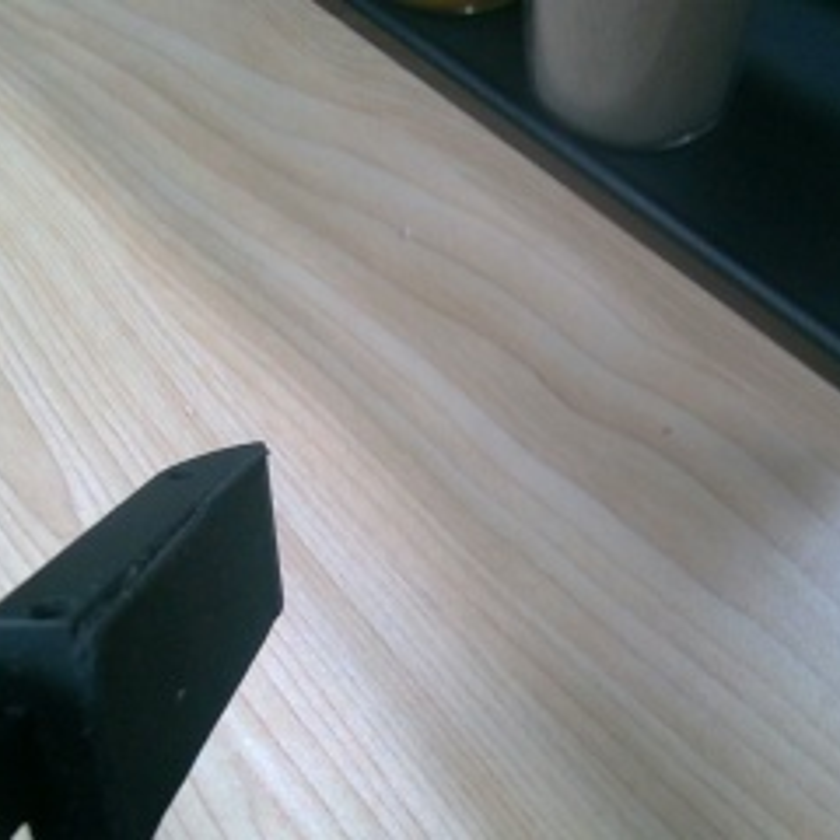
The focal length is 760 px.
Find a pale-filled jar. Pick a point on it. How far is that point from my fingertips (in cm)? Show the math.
Where the fingertips would meet: pixel (594, 464), depth: about 11.2 cm
Pale-filled jar: pixel (638, 61), depth: about 20.2 cm
Forward = object depth - fingertip depth = 20.2 - 11.2 = 9.0 cm
Right of the fingertips: about 1.9 cm
Down from the fingertips: about -10.2 cm
Straight-line distance = sqrt(forward^2 + right^2 + down^2) = sqrt(9.0^2 + 1.9^2 + (-10.2)^2) = 13.7 cm
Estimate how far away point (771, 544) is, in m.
0.180
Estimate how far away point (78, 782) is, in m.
0.060
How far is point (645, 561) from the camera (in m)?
0.178
